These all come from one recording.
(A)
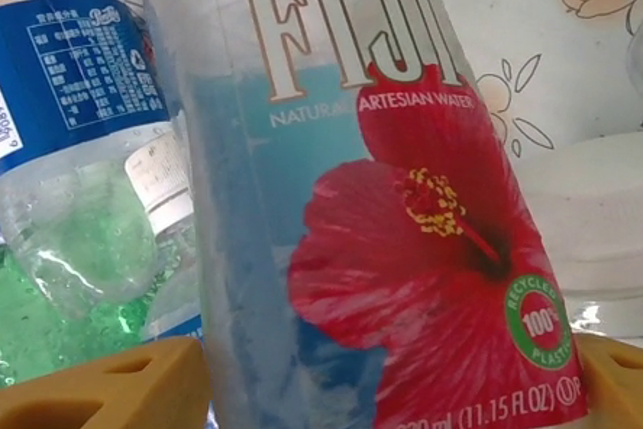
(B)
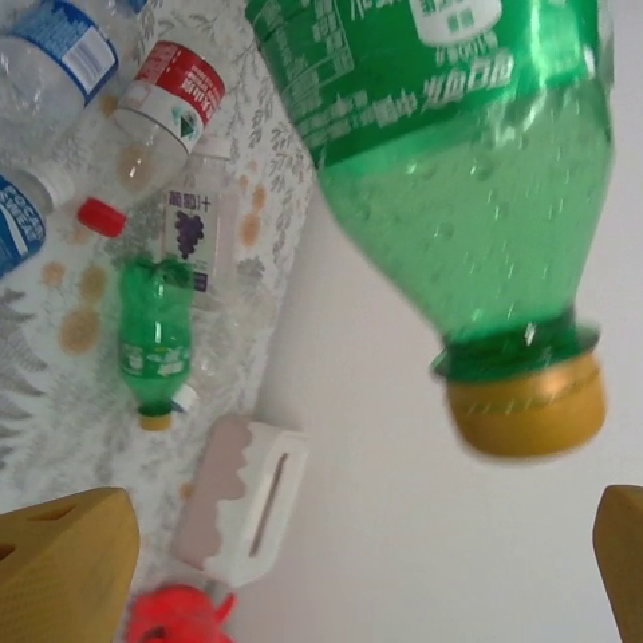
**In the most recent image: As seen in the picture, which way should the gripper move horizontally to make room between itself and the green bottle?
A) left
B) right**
B) right

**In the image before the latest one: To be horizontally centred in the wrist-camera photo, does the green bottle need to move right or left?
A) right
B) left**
A) right

